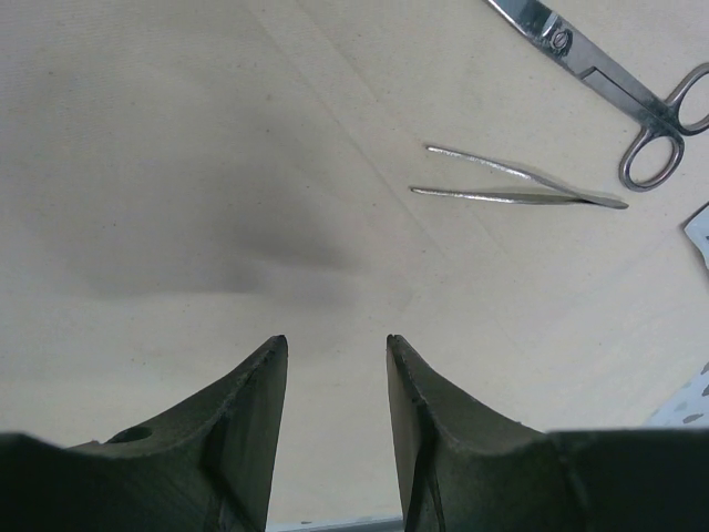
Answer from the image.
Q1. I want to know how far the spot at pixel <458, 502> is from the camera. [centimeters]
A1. Around 5.4 cm.

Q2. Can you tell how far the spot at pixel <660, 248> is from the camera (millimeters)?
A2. Around 208 mm.

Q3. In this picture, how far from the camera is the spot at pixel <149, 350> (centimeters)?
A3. Around 16.7 cm.

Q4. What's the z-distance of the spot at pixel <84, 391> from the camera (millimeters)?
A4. Around 170 mm.

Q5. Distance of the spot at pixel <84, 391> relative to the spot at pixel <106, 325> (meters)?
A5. Around 0.036 m.

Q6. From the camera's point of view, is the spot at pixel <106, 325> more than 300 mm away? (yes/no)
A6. No.

